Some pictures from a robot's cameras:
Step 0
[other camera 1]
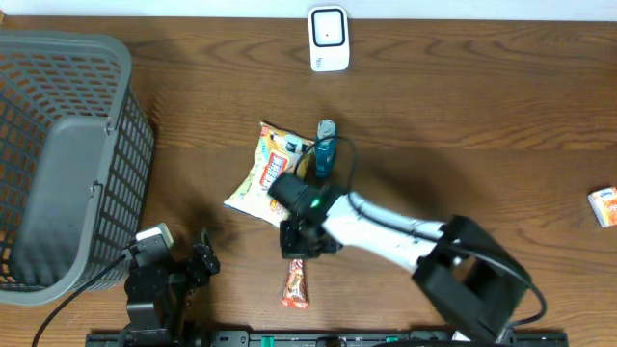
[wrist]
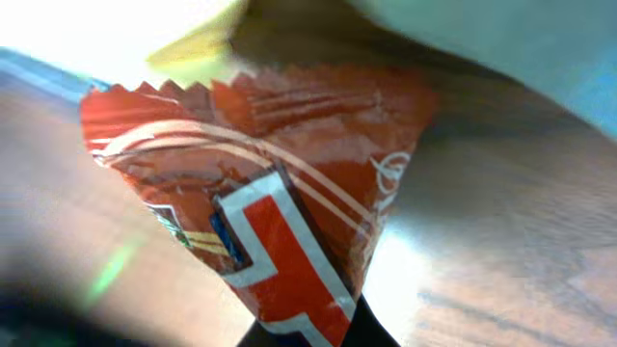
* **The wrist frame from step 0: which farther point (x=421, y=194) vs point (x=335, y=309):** Point (x=421, y=194)
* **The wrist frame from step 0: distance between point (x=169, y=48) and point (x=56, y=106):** 5.7 cm
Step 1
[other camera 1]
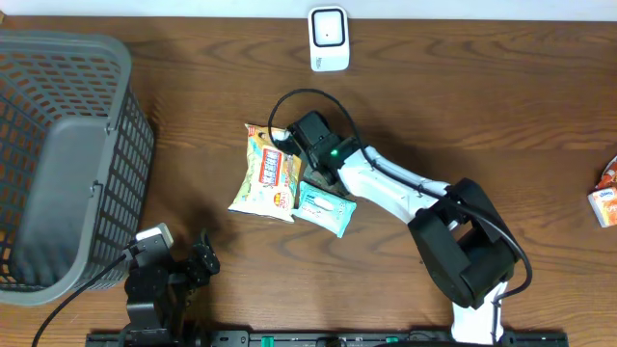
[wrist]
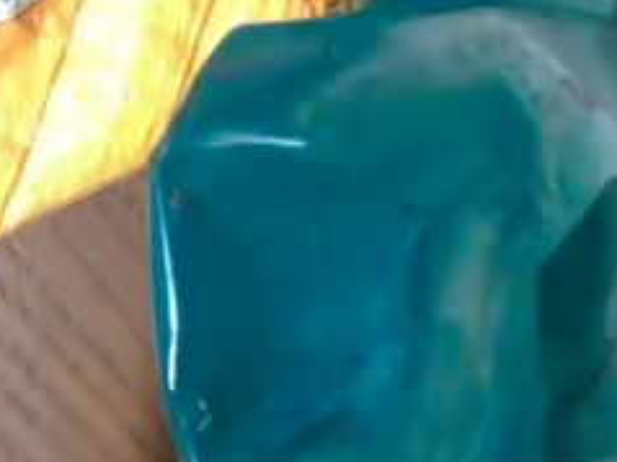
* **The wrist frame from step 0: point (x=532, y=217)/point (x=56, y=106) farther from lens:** Point (x=56, y=106)
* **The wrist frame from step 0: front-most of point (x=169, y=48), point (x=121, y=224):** Point (x=169, y=48)
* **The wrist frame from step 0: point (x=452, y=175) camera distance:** 7.8 cm
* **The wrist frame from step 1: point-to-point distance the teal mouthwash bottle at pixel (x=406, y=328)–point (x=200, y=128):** 2.2 cm
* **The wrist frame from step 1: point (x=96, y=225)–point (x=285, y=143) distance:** 4.5 cm
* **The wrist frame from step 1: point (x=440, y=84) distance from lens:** 6.0 cm
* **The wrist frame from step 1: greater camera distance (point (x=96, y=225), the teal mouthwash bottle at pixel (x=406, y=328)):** Point (x=96, y=225)
